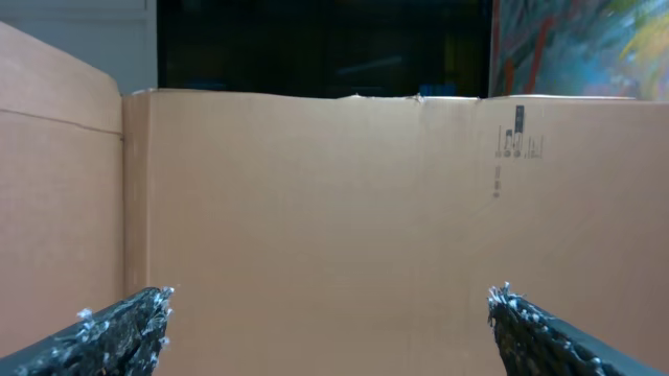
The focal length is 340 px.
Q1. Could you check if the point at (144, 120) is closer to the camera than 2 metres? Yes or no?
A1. yes

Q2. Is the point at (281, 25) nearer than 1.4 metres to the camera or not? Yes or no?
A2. no

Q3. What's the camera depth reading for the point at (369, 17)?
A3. 2.82 metres

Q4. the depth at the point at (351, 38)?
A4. 2.83 metres

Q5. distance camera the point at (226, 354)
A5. 0.85 metres

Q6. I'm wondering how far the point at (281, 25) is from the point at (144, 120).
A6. 2.35 metres

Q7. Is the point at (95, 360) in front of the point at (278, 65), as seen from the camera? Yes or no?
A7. yes

